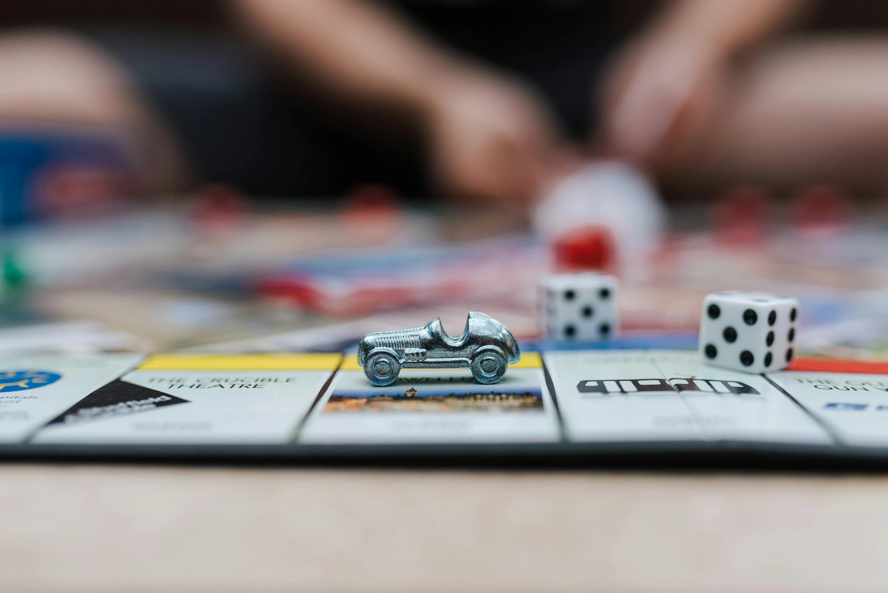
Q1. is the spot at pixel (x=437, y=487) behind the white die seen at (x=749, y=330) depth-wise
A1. Nope.

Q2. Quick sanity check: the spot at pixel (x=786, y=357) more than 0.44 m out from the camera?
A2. Nope.

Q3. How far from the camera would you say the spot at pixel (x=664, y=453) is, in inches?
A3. 5.5 in.

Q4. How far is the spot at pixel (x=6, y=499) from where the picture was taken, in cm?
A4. 13.6 cm.

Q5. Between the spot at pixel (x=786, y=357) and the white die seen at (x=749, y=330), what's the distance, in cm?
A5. 1.1 cm.

